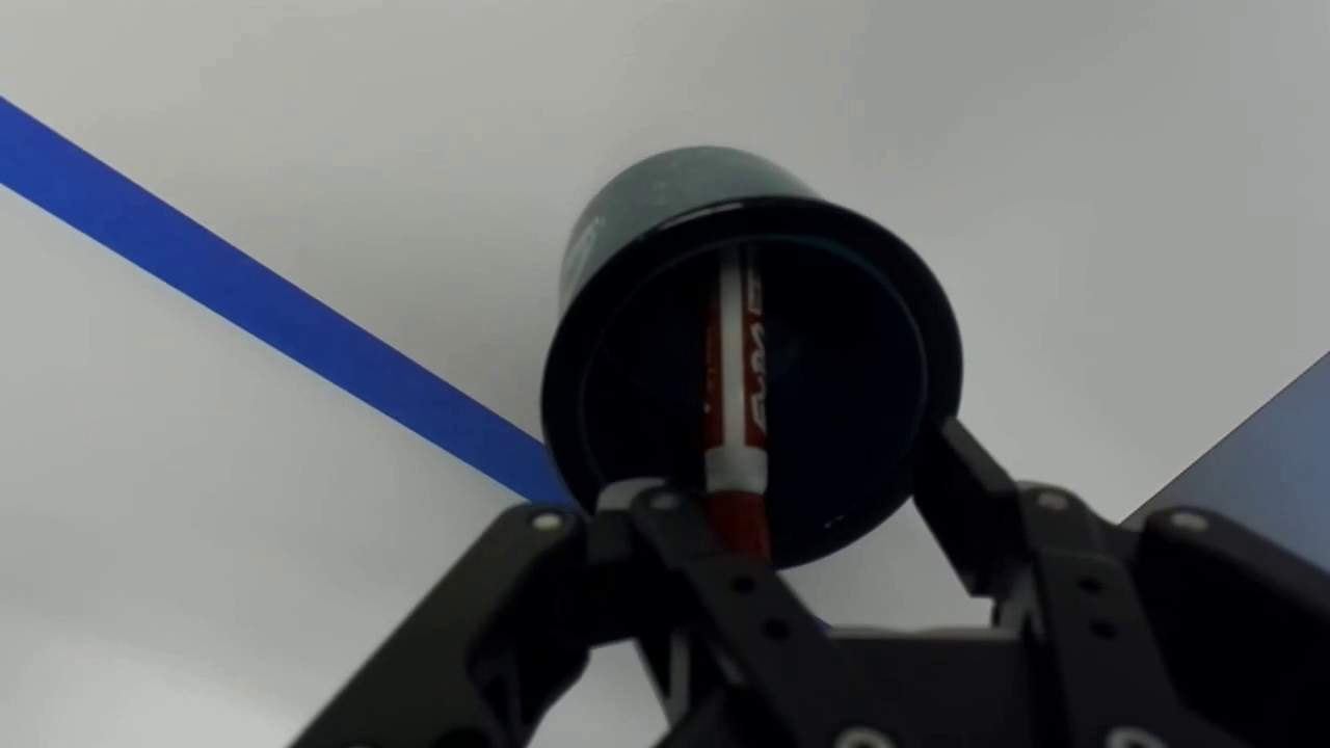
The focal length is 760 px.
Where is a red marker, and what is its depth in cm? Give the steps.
Location: (736, 334)
Endpoints: (704, 403), (764, 402)
Size in pixels = √((764 − 704)² + (403 − 402)²) = 60 px
Real size ≈ 1.6 cm
Distance from the camera = focal length × real size / size in pixels = 760 × 1.6 / 60 = 20.3 cm
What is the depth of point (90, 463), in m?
0.270
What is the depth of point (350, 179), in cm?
23.8
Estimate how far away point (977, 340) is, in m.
0.291
